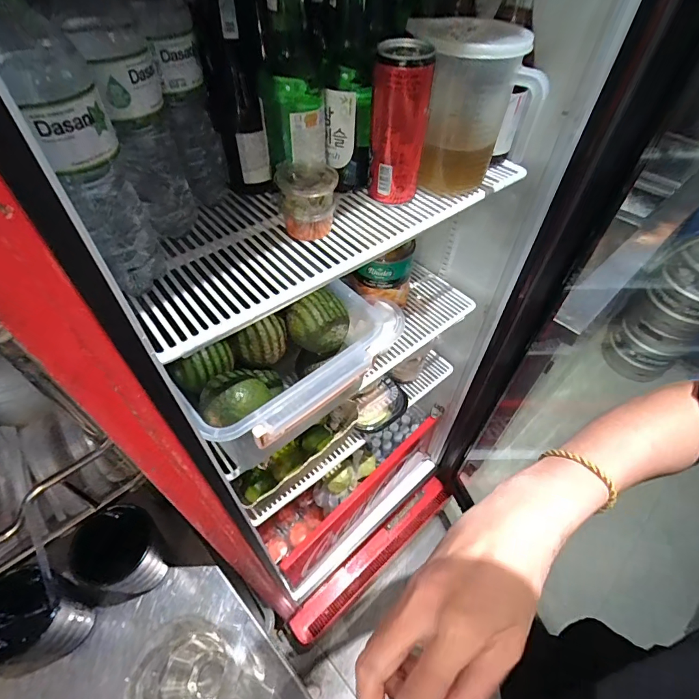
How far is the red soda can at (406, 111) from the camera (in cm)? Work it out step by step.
Edge pixels: (408, 38), (386, 204)
Physical size ≈ 17.6 cm
Size in the image = √((408 - 386)² + (204 - 38)²) = 167 px
Focal length ≈ 400 px
Depth = focal length · physical size / size in the image = 400 · 17.6 / 167 = 42.2 cm
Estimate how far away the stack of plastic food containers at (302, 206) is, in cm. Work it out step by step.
Edge pixels: (306, 163), (306, 241)
Physical size ≈ 8.1 cm
Size in the image = 241 - 163 = 78 px
Depth = focal length · physical size / size in the image = 400 · 8.1 / 78 = 41.5 cm
